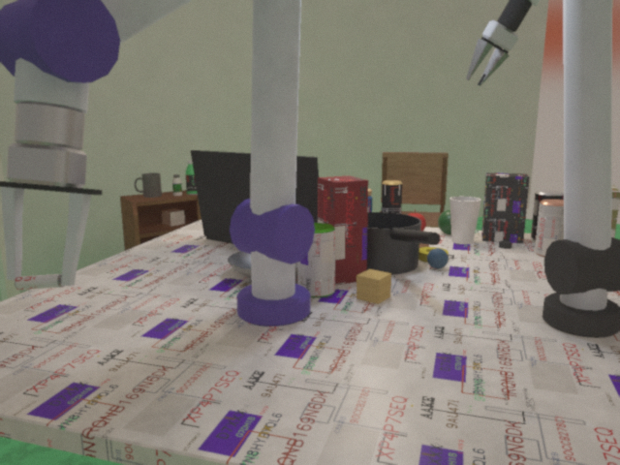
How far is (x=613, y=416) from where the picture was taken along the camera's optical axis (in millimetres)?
561

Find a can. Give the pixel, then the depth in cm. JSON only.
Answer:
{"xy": [320, 263], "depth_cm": 89.5}

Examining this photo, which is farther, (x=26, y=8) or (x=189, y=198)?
(x=189, y=198)

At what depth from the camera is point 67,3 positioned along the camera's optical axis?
501 mm

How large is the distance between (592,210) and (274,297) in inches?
18.89

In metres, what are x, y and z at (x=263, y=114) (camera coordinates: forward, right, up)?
(0.752, -0.066, 0.170)

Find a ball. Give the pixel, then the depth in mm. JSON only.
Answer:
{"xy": [437, 259], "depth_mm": 1052}

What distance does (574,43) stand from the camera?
74.4cm

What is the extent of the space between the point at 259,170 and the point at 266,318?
22.2 cm

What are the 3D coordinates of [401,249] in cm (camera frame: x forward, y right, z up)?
(103.0, 18.1, -3.3)

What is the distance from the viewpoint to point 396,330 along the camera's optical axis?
2.551 ft

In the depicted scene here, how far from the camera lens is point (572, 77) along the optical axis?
2.463 feet

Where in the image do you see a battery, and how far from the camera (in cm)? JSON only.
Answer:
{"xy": [38, 282], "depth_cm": 54.9}

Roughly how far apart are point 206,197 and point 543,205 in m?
0.773

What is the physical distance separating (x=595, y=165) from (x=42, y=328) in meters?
0.845

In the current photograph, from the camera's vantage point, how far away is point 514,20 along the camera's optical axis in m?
1.051

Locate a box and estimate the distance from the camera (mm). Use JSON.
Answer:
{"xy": [505, 207], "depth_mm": 1264}

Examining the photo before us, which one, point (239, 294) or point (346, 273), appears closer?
point (239, 294)

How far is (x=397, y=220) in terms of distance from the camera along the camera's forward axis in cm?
116.2

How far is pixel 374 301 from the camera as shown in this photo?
0.885m

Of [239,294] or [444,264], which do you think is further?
[444,264]
